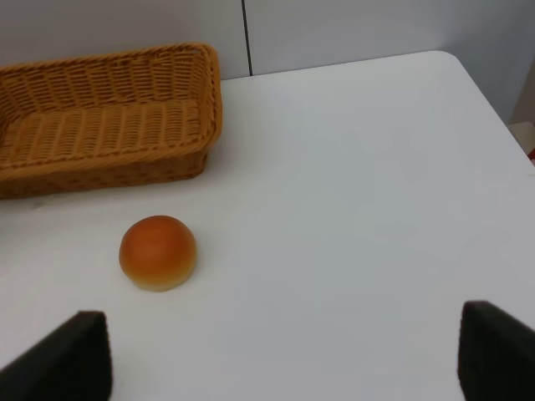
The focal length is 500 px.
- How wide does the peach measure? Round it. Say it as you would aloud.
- Seven centimetres.
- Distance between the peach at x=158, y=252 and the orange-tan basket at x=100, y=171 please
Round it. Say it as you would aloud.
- Fourteen centimetres.
